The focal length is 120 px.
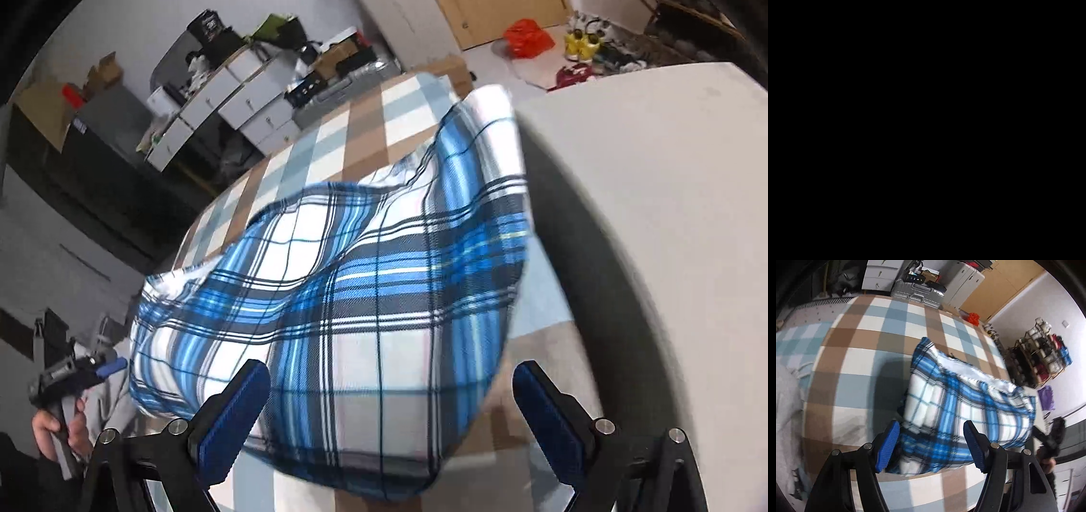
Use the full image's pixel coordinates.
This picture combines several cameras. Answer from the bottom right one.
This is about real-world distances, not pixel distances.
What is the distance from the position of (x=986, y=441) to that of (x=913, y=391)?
0.325 feet

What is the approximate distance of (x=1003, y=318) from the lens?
1463 mm

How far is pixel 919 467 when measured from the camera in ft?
0.43

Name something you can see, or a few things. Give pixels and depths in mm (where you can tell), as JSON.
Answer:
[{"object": "bed", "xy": [857, 361], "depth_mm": 191}, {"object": "silver suitcase", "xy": [917, 292], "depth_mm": 751}, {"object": "shoe rack", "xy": [1041, 357]}, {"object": "blue plaid garment", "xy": [950, 407], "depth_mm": 170}]

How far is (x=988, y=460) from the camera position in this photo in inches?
2.61

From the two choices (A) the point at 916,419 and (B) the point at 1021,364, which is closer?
(A) the point at 916,419

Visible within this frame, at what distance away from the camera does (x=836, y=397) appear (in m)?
0.16

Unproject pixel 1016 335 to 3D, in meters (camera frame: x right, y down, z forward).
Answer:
(1.265, -0.827, 1.286)

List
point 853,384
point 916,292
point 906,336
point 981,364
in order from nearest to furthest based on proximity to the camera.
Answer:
point 853,384
point 906,336
point 981,364
point 916,292

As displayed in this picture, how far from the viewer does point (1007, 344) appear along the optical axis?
1.45 meters

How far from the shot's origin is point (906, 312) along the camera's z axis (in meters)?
0.30

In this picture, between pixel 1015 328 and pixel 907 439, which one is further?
pixel 1015 328

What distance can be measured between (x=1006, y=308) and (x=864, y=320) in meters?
2.20

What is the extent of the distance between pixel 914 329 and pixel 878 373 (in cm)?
16.1

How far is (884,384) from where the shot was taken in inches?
7.98

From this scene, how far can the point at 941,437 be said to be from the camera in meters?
0.15

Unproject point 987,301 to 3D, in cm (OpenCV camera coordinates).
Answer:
(87.9, -141.0, 130.2)

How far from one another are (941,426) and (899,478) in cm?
11.2
